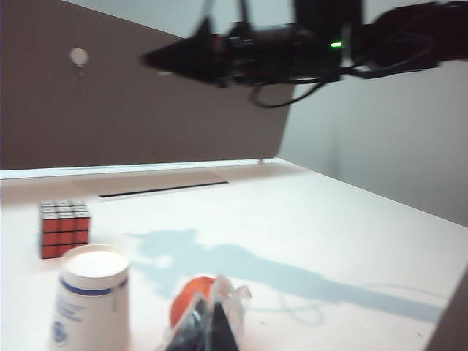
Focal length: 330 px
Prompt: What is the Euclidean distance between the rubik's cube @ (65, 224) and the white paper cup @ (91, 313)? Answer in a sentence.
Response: I get 0.20 m.

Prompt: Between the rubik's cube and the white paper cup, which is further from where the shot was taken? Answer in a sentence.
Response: It's the rubik's cube.

